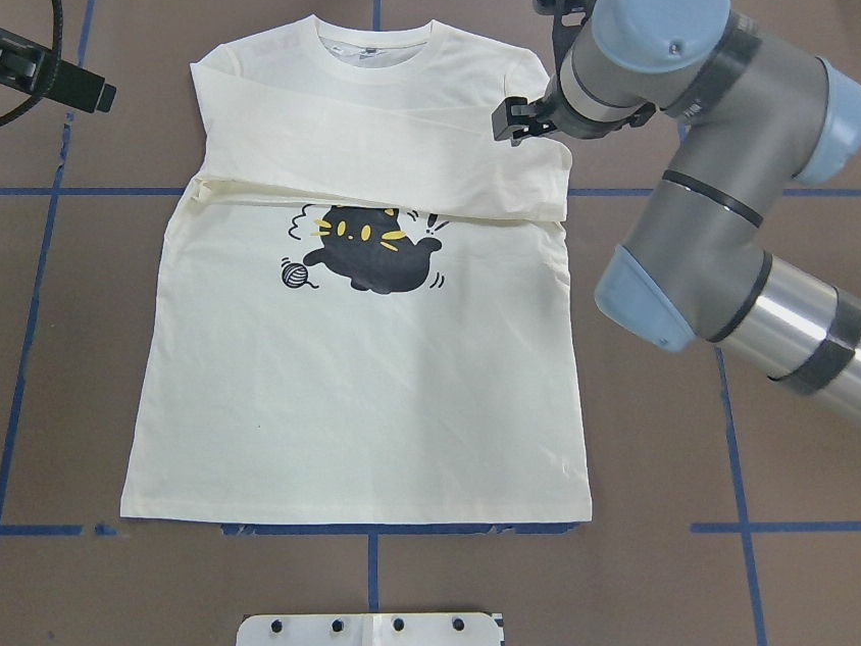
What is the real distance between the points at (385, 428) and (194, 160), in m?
0.414
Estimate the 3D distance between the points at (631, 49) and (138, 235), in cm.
62.9
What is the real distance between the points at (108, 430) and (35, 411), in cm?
8.6
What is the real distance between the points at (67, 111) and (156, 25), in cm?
17.2
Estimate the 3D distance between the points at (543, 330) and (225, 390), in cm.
37.1
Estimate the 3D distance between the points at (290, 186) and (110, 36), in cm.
34.7
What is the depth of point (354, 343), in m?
0.828
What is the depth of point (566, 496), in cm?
76.4
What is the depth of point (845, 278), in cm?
86.3
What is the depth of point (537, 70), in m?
0.954
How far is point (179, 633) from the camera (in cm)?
71.8
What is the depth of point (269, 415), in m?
0.796
